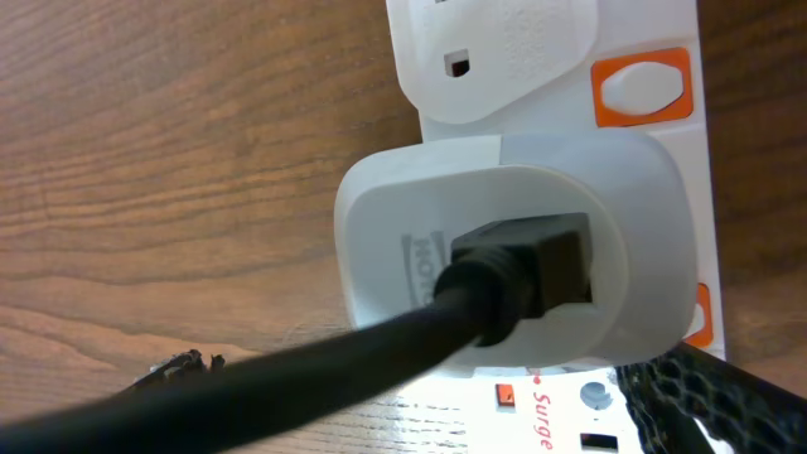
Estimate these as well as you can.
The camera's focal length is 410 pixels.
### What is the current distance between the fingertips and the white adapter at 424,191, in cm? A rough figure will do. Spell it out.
Four centimetres

